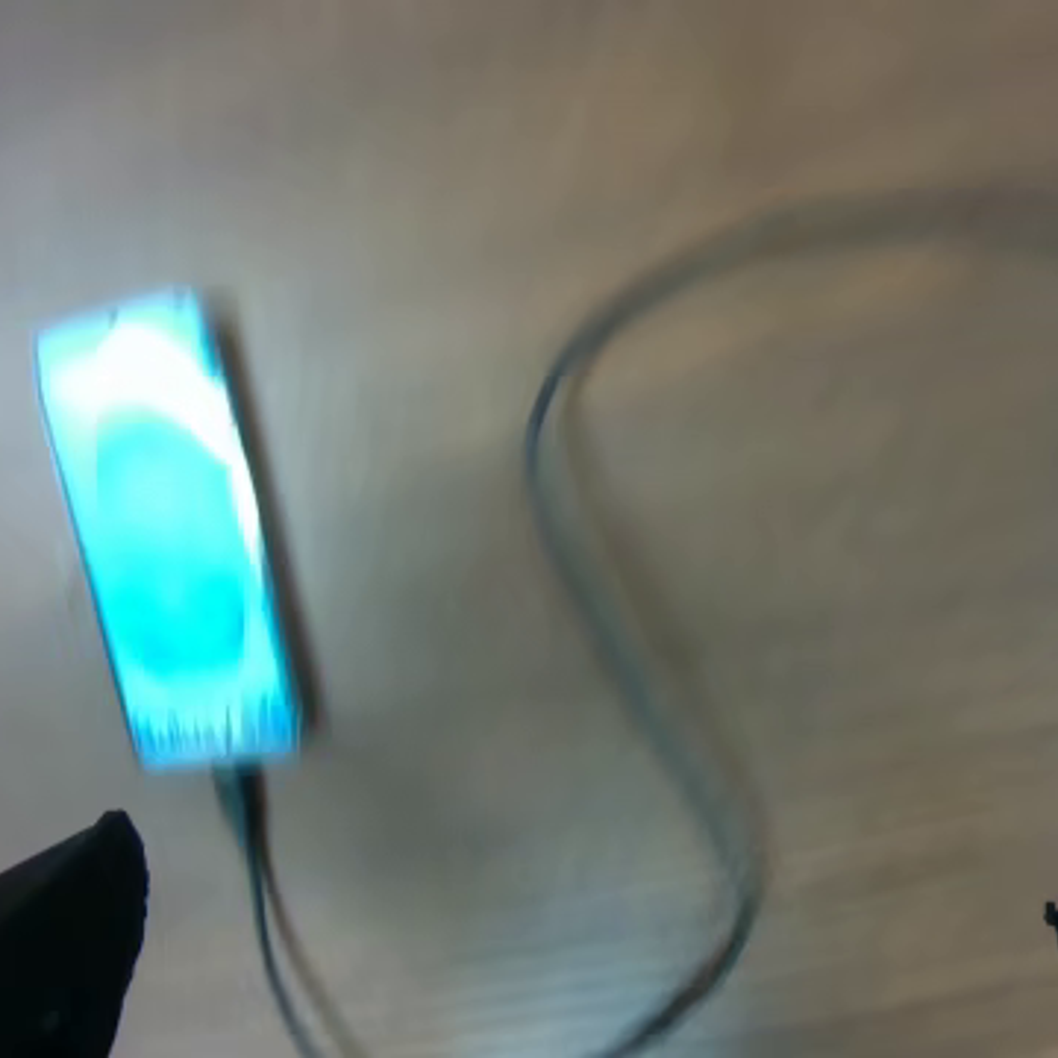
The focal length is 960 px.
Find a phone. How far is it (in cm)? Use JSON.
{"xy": [133, 371], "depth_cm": 30.2}
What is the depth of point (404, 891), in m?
0.32
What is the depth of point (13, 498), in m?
0.33
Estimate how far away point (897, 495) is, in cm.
26.3
